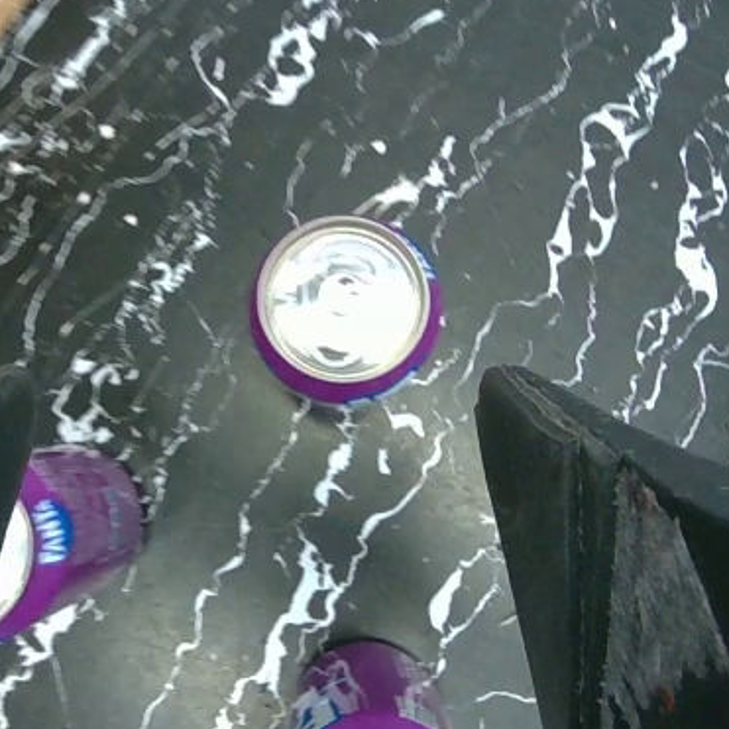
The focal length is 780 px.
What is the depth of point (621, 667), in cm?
9.1
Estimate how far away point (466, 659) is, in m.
0.329
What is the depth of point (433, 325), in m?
0.249
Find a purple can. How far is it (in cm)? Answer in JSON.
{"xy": [368, 698], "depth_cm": 25.0}
